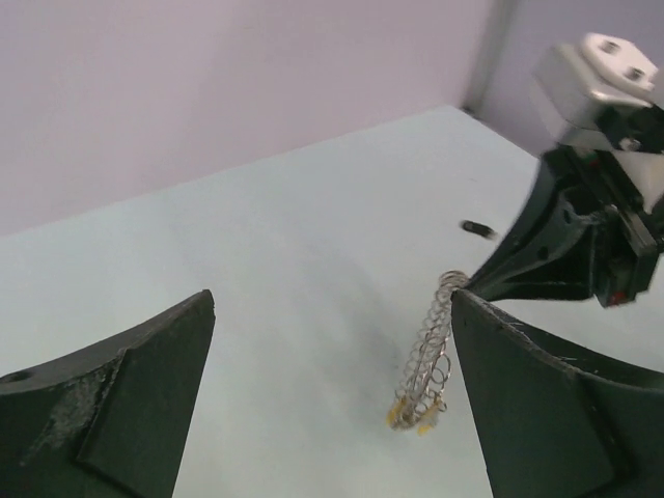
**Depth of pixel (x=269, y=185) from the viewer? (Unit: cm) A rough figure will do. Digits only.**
70

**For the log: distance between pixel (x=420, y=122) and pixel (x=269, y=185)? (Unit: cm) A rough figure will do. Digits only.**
38

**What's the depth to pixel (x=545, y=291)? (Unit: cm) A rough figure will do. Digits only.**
27

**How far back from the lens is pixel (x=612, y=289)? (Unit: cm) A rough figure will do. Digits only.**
23

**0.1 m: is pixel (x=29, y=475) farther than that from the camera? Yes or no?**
no

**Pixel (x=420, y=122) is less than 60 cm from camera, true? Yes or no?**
no

